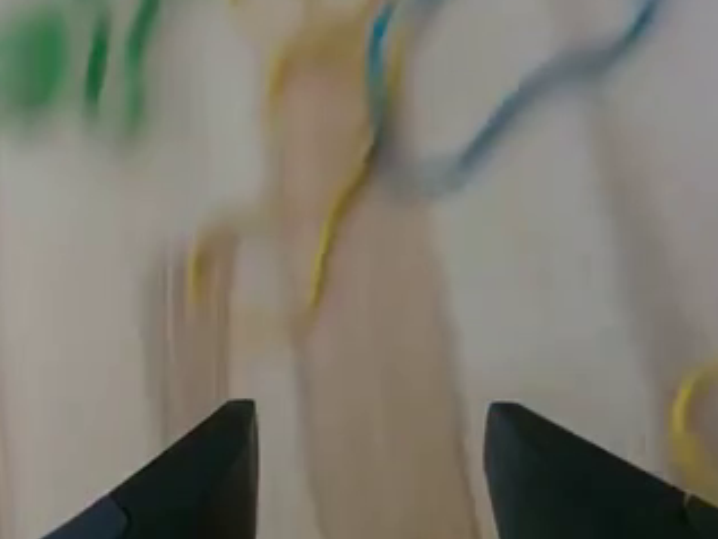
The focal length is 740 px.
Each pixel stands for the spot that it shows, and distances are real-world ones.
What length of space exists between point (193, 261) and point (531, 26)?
0.113 metres

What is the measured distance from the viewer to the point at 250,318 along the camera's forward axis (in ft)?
0.667

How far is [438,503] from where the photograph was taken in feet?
0.604

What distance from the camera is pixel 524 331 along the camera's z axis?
7.43 inches

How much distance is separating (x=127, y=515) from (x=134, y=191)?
0.164m

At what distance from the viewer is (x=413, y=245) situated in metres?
0.199

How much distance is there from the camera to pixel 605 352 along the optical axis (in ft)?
0.604

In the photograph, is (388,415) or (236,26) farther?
(236,26)

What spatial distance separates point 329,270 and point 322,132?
40mm

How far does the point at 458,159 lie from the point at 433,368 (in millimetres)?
56

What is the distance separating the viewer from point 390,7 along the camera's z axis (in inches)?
8.39

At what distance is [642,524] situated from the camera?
2.74 inches

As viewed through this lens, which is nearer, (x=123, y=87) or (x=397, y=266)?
(x=397, y=266)

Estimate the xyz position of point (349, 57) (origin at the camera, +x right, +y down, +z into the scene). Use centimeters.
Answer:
(-0.3, -6.0, 21.2)

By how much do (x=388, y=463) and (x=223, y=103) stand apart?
11.4 centimetres

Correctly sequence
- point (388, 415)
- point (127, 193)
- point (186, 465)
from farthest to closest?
point (127, 193) → point (388, 415) → point (186, 465)

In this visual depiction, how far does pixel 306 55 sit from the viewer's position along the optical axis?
216 millimetres

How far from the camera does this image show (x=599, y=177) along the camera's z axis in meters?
0.193

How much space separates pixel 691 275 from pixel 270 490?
12.0 centimetres

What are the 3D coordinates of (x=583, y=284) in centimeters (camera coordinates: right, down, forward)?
(5.6, 0.4, 18.8)

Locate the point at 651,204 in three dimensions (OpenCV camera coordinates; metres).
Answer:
(0.072, -0.016, 0.189)

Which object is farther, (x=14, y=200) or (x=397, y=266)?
(x=14, y=200)

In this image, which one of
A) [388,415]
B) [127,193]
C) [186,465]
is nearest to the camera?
[186,465]
